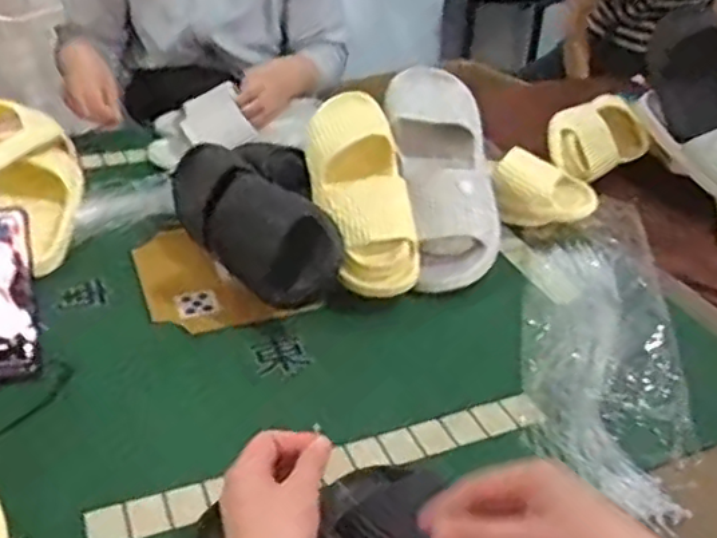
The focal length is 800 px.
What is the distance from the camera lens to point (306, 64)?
1418mm

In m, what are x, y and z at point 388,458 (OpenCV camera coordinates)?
(0.026, 0.166, 0.700)

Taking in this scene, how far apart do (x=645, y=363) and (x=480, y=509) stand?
385mm

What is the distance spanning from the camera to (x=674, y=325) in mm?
842

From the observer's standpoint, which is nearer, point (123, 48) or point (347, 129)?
point (347, 129)

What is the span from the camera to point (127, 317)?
86.6 cm

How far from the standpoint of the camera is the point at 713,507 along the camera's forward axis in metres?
0.639

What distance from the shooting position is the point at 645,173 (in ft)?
4.034

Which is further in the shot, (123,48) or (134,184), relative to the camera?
(123,48)

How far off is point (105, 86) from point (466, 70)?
112.8 cm

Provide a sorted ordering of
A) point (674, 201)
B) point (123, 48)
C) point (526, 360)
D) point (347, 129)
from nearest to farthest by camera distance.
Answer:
point (526, 360) < point (347, 129) < point (674, 201) < point (123, 48)

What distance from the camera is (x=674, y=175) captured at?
3.945 ft

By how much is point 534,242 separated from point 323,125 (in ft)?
1.000

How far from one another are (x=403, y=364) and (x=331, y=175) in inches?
9.10

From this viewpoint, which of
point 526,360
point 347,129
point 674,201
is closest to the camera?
point 526,360

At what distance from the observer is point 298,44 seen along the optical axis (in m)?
1.563

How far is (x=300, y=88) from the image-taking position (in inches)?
53.72

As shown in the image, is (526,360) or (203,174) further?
(203,174)

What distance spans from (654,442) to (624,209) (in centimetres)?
46.0

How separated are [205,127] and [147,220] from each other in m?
0.191

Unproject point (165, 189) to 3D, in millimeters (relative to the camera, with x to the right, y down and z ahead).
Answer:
(-255, -105, 1062)

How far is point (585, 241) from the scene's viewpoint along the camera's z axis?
101.5 cm

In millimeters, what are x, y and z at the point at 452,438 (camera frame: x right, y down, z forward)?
(85, 152, 714)
